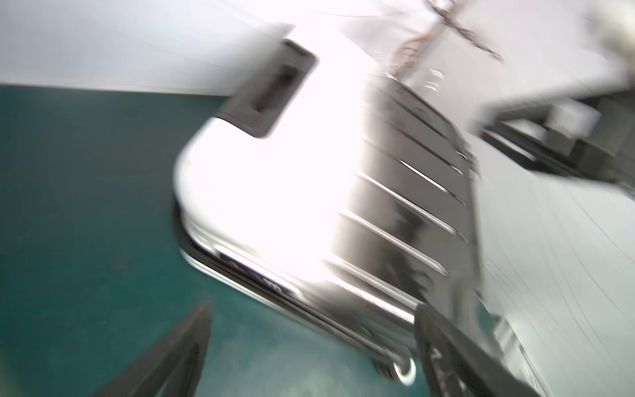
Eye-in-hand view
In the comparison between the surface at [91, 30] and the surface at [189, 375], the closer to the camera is the surface at [189, 375].
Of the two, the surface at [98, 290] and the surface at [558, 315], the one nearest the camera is the surface at [98, 290].
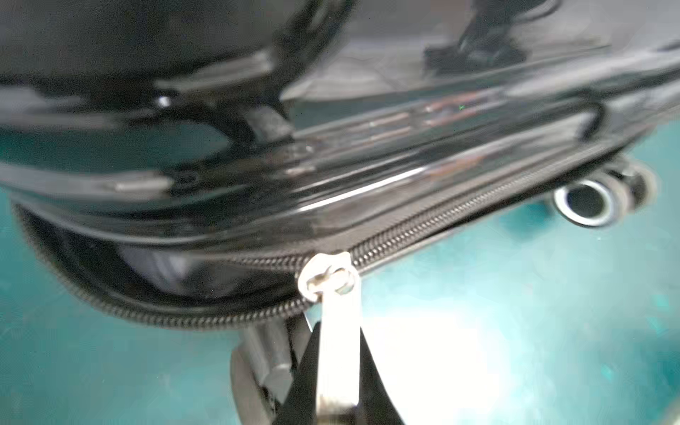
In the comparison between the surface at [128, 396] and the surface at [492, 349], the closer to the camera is the surface at [128, 396].
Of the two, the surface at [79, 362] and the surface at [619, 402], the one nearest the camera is the surface at [79, 362].
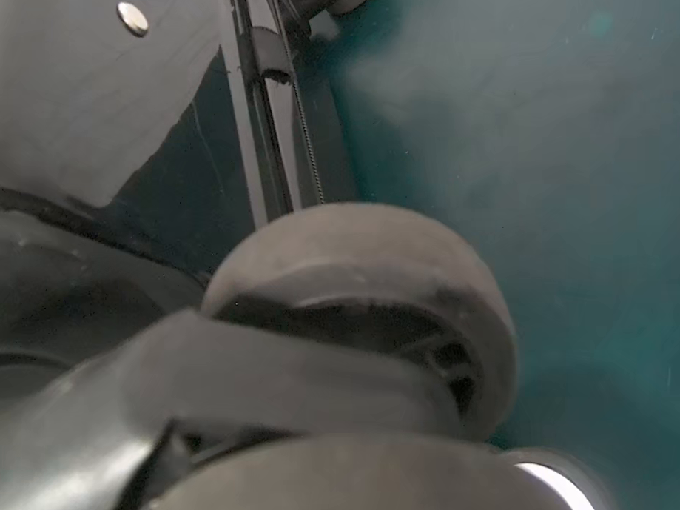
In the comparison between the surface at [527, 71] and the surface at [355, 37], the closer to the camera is the surface at [527, 71].
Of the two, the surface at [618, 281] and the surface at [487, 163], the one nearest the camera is the surface at [618, 281].
